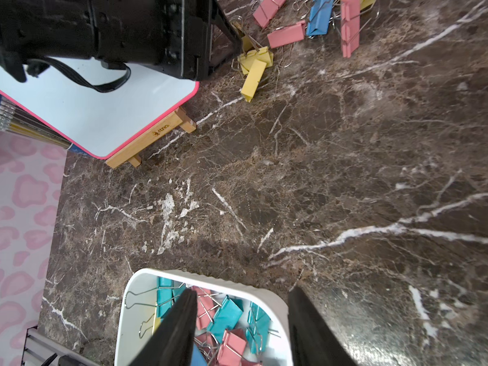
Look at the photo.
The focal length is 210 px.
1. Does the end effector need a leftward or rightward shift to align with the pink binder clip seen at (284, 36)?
right
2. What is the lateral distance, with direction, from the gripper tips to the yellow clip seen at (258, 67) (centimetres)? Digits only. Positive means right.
2.6
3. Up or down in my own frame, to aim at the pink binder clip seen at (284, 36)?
up
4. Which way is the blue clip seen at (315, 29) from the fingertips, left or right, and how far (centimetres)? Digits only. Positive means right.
10.1
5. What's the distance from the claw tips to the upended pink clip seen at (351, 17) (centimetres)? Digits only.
28.7
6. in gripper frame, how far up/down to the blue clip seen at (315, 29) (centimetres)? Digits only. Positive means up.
13.8
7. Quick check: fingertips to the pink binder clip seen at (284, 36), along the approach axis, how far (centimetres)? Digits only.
29.5
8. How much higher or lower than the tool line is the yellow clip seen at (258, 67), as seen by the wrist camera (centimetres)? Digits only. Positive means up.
9.5
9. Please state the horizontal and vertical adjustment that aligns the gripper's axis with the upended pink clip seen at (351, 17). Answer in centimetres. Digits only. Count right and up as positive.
(12.3, 14.0)
